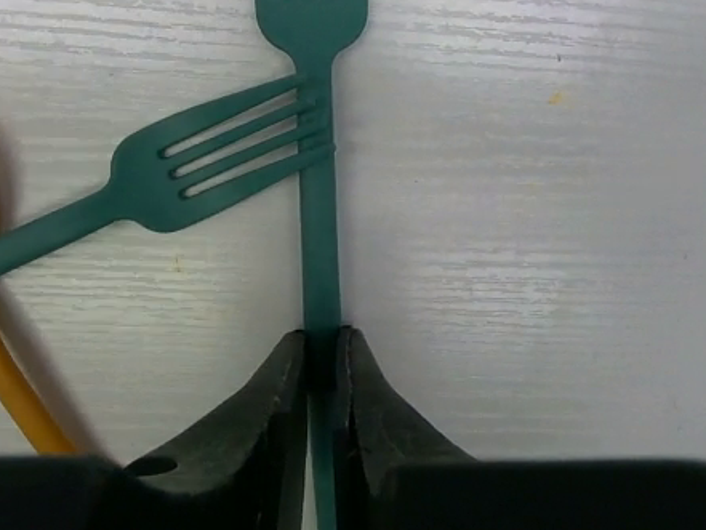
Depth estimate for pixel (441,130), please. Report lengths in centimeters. From where the picture was taken, pixel (441,130) is about 13.8 cm away.
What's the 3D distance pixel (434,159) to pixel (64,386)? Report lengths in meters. The segment joining pixel (434,159) and pixel (64,386) has a length of 0.102 m.
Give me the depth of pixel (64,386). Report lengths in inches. From where the picture was taken, pixel (64,386) is about 5.9 in away.
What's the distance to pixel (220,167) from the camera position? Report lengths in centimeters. Pixel (220,167) appears at a camera distance of 13.5 cm.
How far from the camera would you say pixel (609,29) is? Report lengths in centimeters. Along the camera's viewing axis, pixel (609,29) is 13.4 cm out.
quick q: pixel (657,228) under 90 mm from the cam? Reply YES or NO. NO
